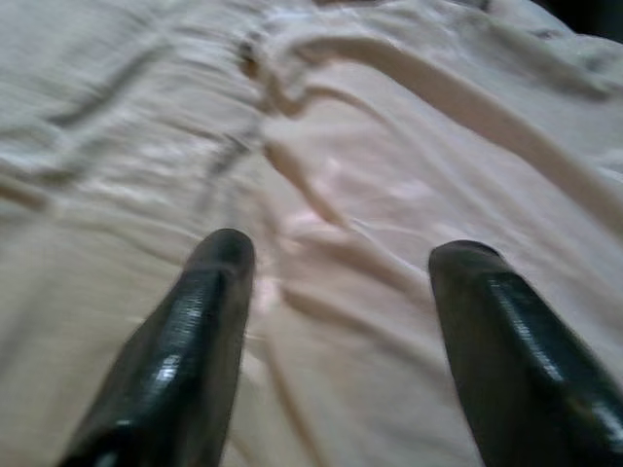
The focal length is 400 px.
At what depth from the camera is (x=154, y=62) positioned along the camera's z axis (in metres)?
0.393

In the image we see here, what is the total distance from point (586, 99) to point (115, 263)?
1.238 feet

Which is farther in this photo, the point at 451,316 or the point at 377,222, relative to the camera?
the point at 377,222

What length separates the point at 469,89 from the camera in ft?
0.959

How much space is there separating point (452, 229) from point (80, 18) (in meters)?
0.427

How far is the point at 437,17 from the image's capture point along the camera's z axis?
0.340 meters

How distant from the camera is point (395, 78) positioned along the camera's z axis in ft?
0.960

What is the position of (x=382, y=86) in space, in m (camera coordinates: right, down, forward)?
(0.049, -0.106, 0.282)

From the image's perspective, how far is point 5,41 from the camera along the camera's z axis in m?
0.358

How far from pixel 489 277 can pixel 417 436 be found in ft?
0.343

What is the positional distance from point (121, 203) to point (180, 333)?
0.881 feet

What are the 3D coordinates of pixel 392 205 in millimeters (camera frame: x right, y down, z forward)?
(43, -15, 215)

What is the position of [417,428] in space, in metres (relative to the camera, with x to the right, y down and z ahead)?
(0.041, 0.077, 0.154)

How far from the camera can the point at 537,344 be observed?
0.061 m

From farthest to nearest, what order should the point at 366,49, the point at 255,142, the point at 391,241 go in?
1. the point at 255,142
2. the point at 366,49
3. the point at 391,241

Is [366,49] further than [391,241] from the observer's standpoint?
Yes

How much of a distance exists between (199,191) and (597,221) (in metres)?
0.276

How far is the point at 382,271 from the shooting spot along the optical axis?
19.0 cm

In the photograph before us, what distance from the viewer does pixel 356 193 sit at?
21.7cm

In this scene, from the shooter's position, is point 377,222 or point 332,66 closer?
point 377,222

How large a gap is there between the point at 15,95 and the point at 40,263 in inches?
6.64

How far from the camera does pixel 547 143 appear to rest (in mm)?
266

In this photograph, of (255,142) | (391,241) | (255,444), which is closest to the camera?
(255,444)
